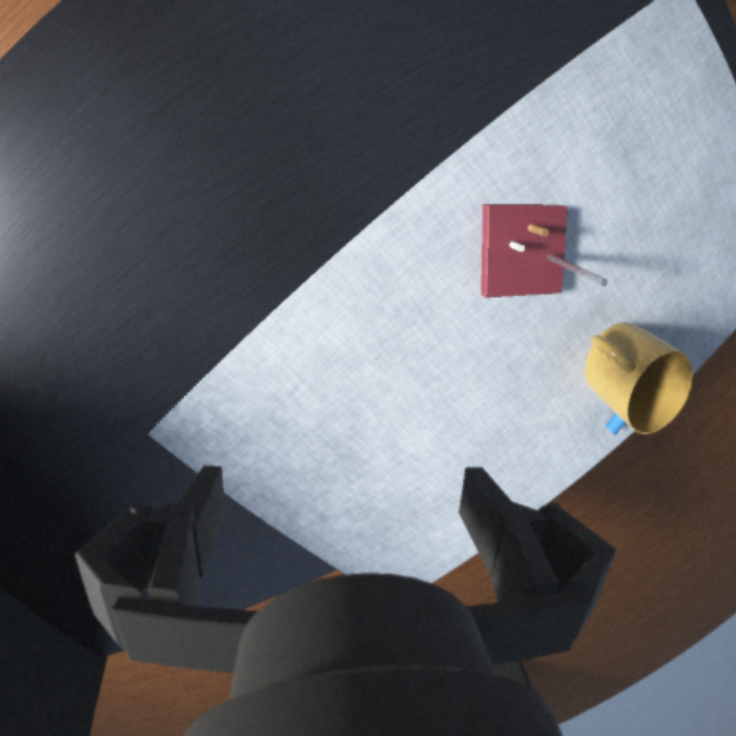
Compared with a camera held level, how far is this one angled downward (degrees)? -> 63°.
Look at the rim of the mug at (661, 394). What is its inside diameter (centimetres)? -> 7 cm.
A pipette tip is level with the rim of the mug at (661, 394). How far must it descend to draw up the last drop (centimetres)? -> 6 cm.
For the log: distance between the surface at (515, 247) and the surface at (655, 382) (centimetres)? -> 20 cm.
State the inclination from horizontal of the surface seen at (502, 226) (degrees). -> 0°.
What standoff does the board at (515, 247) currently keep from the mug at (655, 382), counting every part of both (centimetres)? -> 4 cm.
